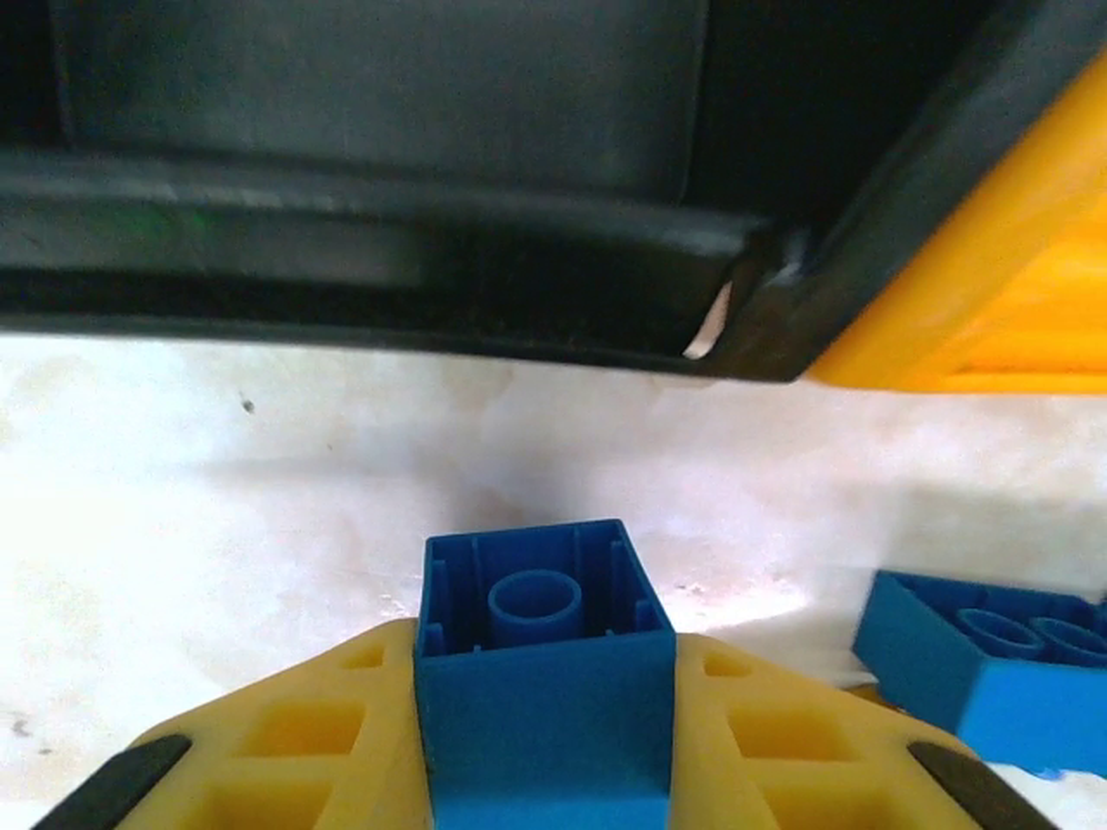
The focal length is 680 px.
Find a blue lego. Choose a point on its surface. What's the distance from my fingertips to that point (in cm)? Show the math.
Where the fingertips would meet: pixel (548, 669), depth: about 9.4 cm
Blue lego: pixel (547, 638), depth: about 9.1 cm
Ahead = object depth - fingertip depth = 9.1 - 9.4 = -0.3 cm
Right of the fingertips: about 0.0 cm
Down from the fingertips: about -0.5 cm
Distance = sqrt(ahead^2 + right^2 + down^2) = sqrt((-0.3)^2 + 0.0^2 + (-0.5)^2) = 0.6 cm
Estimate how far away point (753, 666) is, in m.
0.079
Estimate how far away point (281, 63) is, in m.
0.103
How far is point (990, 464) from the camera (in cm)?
13.4
